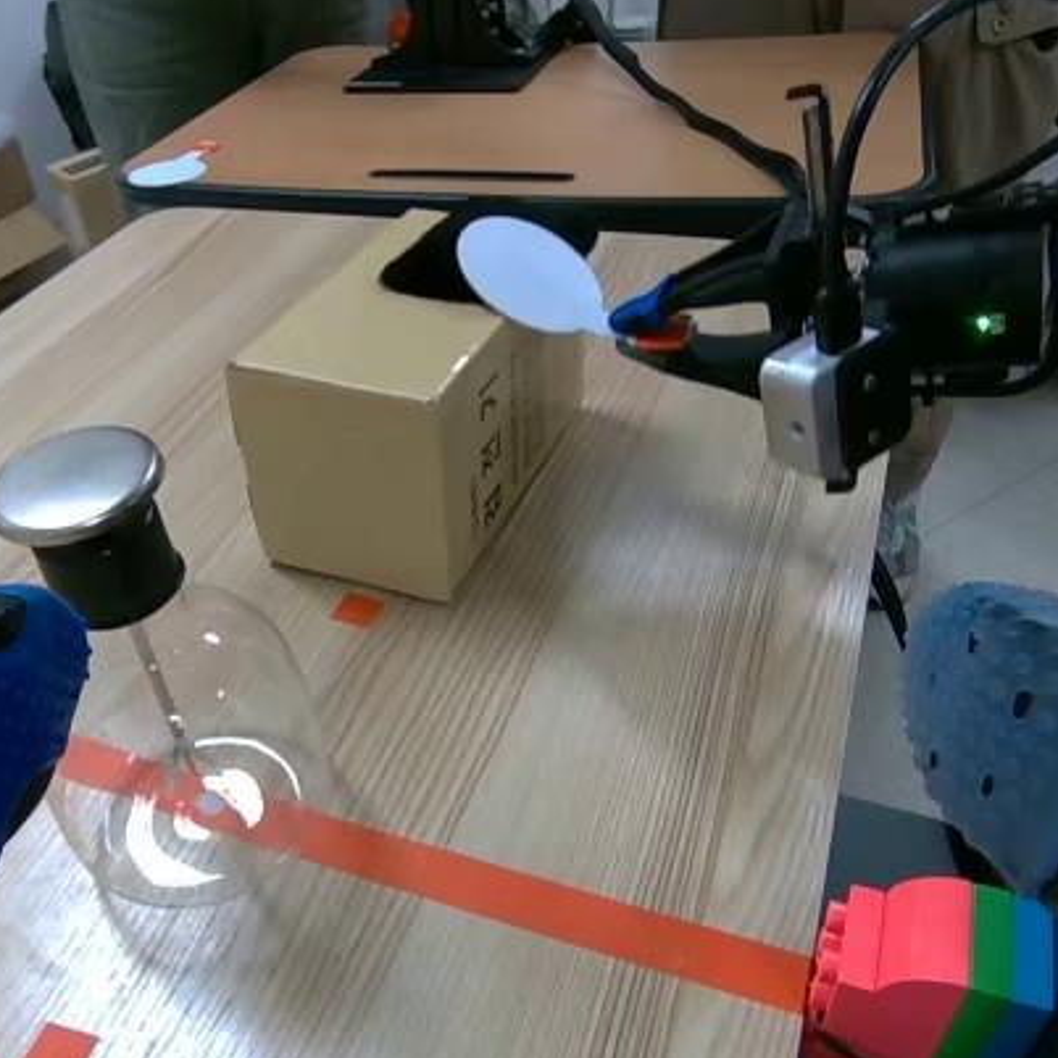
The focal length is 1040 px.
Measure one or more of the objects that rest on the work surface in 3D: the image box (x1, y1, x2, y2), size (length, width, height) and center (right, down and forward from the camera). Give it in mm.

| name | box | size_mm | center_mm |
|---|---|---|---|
| clear glass jar | [47, 584, 329, 905] | [88, 34, 101] | [-105, 76, 320] |

